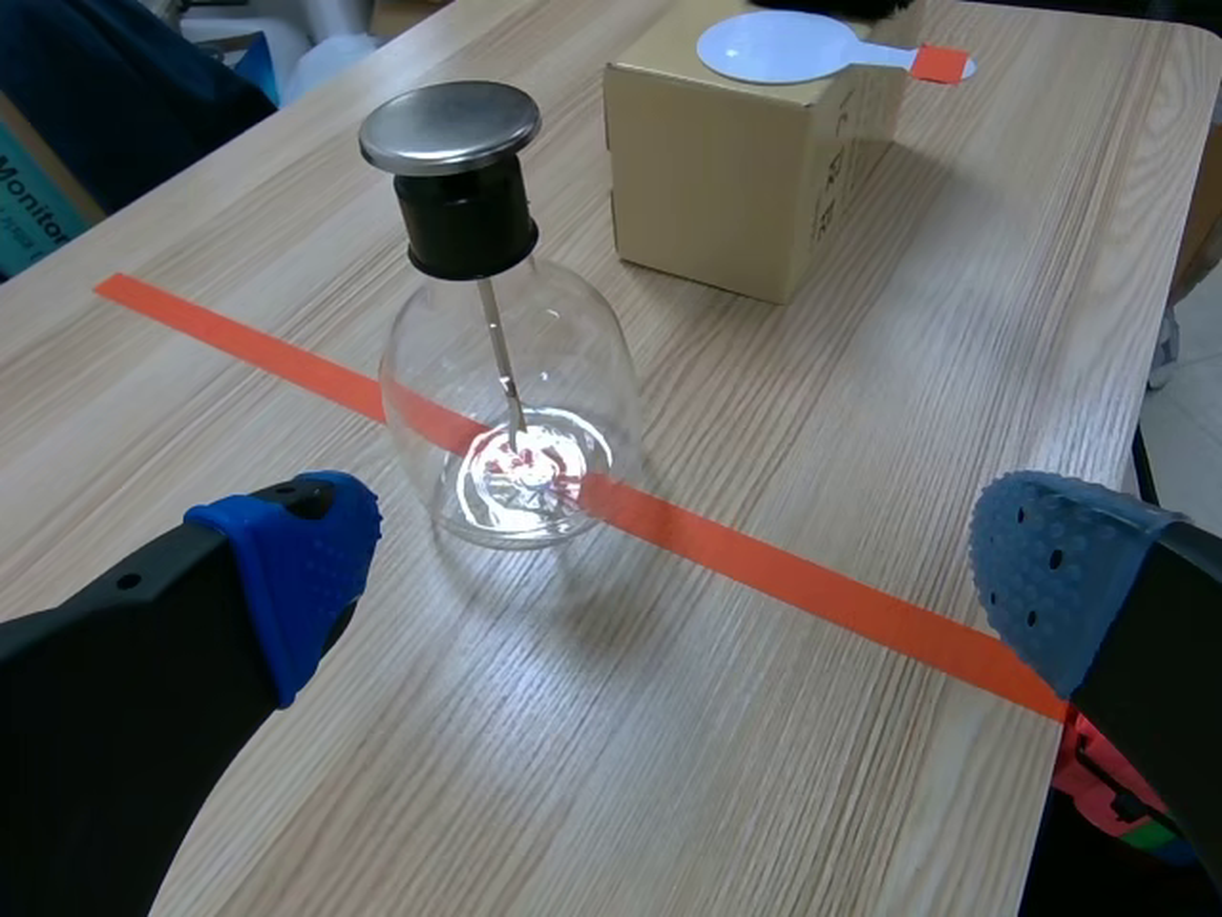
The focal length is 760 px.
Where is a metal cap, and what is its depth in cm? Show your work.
Position in the image: (447, 128)
Edges: (359, 141), (539, 116)
Span in the image = √((539 - 359)² + (141 - 116)²) = 182 px
Actual span ≈ 4.8 cm
Distance from the camera = focal length · actual span / span in the image = 760 · 4.8 / 182 = 20.0 cm
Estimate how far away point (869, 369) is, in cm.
34.2
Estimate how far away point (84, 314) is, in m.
0.42
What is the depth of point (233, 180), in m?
0.50
